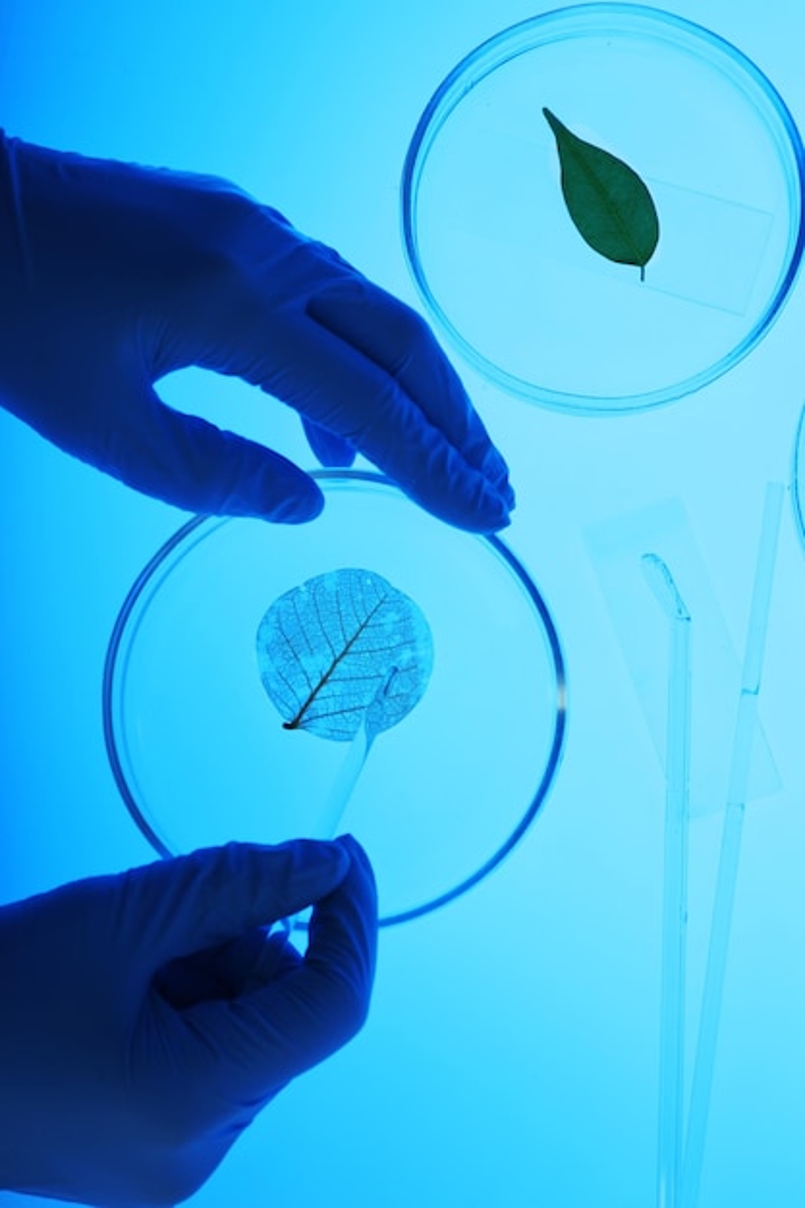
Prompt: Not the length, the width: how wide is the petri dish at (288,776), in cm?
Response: I'd say 10.0 centimetres.

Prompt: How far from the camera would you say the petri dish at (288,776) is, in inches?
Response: About 15.2 inches.

